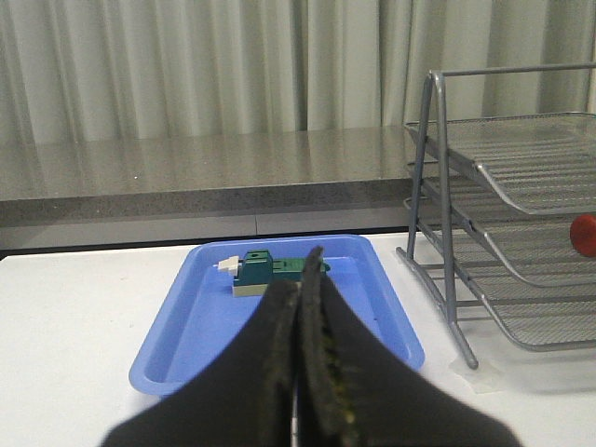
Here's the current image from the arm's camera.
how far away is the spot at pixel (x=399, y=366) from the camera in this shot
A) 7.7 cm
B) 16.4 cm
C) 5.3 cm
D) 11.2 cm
A
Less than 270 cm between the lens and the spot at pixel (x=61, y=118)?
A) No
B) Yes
B
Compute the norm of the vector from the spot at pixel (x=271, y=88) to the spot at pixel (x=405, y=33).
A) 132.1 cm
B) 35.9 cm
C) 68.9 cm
B
